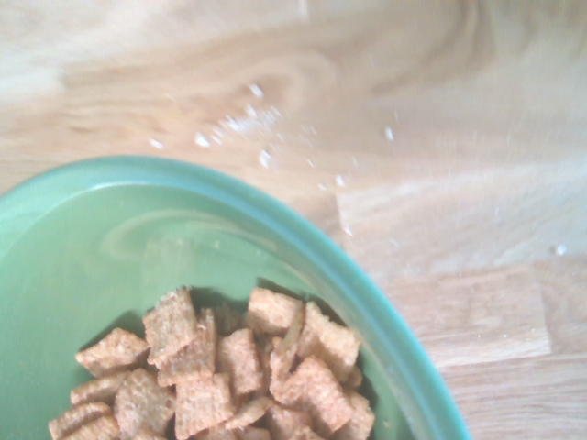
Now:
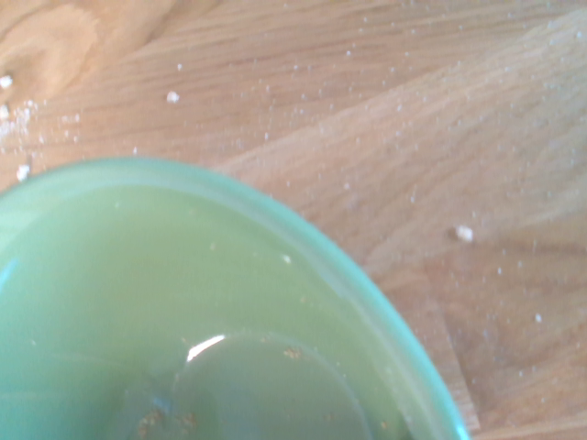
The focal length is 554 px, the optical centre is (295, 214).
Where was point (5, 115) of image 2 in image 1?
[253, 115]
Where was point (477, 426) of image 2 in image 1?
[549, 352]
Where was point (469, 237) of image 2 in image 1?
[561, 253]
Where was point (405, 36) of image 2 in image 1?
[542, 137]
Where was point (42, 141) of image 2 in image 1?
[282, 140]
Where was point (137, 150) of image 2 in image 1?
[357, 163]
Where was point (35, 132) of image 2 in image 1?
[277, 132]
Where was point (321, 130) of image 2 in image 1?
[485, 177]
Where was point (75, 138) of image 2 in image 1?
[310, 145]
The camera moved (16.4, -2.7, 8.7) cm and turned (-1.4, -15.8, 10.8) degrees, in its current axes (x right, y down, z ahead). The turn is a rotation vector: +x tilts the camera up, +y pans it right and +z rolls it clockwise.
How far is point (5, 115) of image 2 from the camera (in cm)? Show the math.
Match in image 1: (253, 115)
Lens distortion: small
With the camera's turn undone = (253, 115) rotated by (1.4, 15.8, -10.8) degrees = (387, 95)
Shift in x = 387 - 5 = 382 px
Pixels from centre = 387 - 295 = 92 px
Depth = (focal length * move right - pixels from centre * move ahead) / shift = (554 * 16.4 - 92 * 8.7) / 382 = (9085.6 - 800.4) / 382 = 8285.2 / 382 = 21.7 cm
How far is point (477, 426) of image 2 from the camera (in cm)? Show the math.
Match in image 1: (549, 352)
Lens distortion: small
With the camera's turn undone = (549, 352) rotated by (1.4, 15.8, -10.8) degrees = (791, 288)
Shift in x = 791 - 477 = 314 px
Pixels from centre = 791 - 295 = 496 px
Depth = (focal length * move right - pixels from centre * move ahead) / shift = (554 * 16.4 - 496 * 8.7) / 314 = (9085.6 - 4315.2) / 314 = 4770.4 / 314 = 15.2 cm
